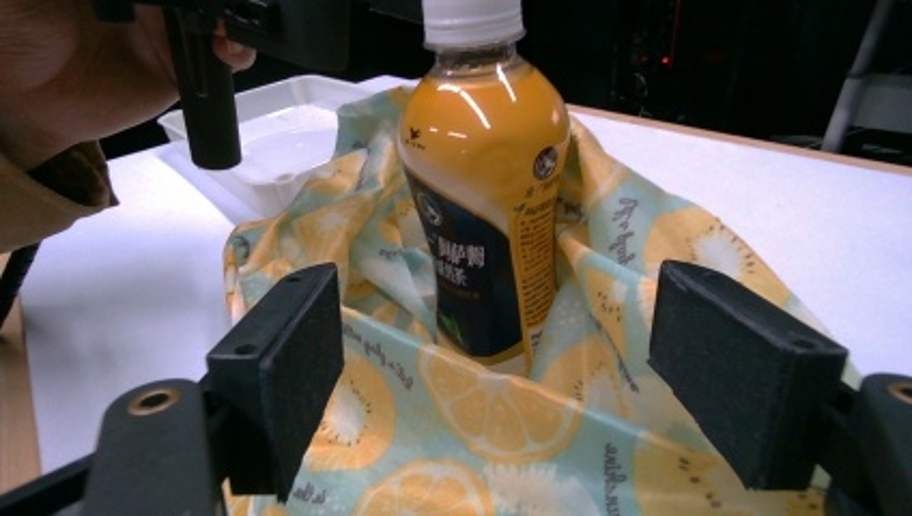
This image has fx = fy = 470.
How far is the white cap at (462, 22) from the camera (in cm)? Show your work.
Actual size ≈ 2.9 cm
Endpoints: (425, 24), (522, 20)
Apparent size = sqrt((522 - 425)^2 + (24 - 20)^2) = 97 px
Distance = focal length * actual size / apparent size = 470 * 2.9 / 97 = 14.1 cm
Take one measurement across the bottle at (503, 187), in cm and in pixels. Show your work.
Actual size ≈ 5.1 cm
Endpoints: (409, 187), (558, 187)
Apparent size = 558 - 409 = 149 px
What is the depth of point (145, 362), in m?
0.263
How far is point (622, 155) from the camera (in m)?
0.417
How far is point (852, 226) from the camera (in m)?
0.295
